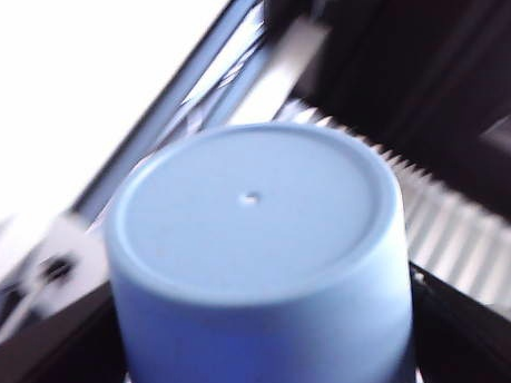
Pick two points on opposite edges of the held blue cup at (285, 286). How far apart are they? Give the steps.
Real size ≈ 5.4 cm
Edge pixels: (114, 299), (410, 278)
Size in pixels = √((410 - 114)² + (299 - 278)²) = 297 px
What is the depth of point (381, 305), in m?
0.087
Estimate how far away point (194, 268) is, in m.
0.083
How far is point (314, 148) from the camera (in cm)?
10.4
